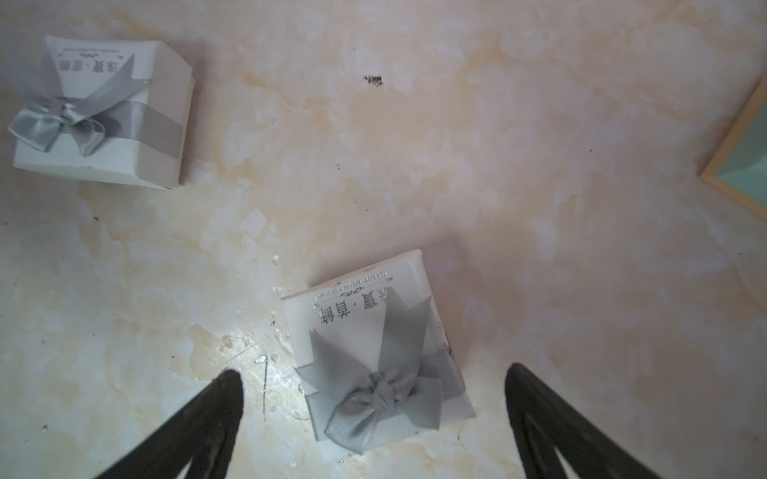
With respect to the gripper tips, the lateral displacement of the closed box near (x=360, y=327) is 0.7 cm left.
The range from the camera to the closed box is 13.1 cm.
